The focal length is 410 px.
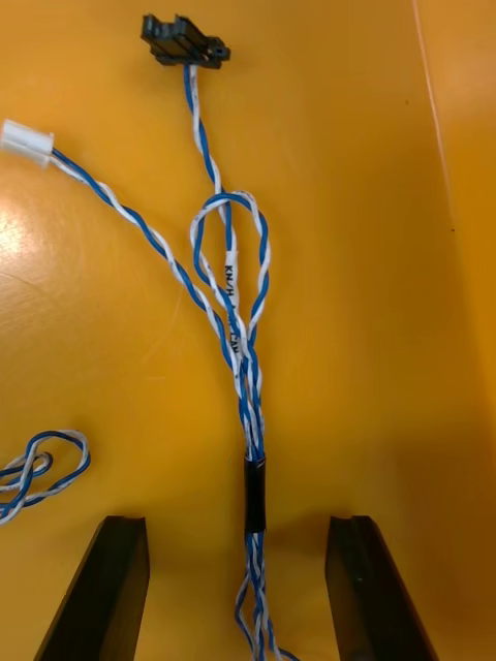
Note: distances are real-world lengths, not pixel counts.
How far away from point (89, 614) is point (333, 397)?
6.5 cm

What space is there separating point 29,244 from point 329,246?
0.206 ft

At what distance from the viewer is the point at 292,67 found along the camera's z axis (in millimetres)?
80

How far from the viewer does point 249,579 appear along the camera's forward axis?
0.104 meters

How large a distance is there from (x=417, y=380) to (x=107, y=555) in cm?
7.9

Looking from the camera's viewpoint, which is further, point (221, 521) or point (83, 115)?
point (221, 521)

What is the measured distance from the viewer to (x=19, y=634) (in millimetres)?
107

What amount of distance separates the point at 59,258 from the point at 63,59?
0.123 ft

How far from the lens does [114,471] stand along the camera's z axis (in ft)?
0.317

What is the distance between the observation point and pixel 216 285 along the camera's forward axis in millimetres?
84

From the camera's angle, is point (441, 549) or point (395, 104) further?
point (441, 549)

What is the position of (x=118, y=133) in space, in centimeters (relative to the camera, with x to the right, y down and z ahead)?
(-2.4, -3.9, 8.0)

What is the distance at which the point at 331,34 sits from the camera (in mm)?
79

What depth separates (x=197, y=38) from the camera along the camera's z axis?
68mm

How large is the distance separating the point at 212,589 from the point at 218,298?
0.078 meters

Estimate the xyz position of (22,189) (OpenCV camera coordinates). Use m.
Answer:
(-0.043, -0.028, 0.081)

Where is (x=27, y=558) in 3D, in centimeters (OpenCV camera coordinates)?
(-5.4, 5.8, 10.2)

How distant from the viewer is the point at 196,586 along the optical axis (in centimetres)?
10.6

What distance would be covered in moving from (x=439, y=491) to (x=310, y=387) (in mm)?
46

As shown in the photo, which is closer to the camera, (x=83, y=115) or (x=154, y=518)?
(x=83, y=115)

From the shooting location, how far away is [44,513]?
0.099 m
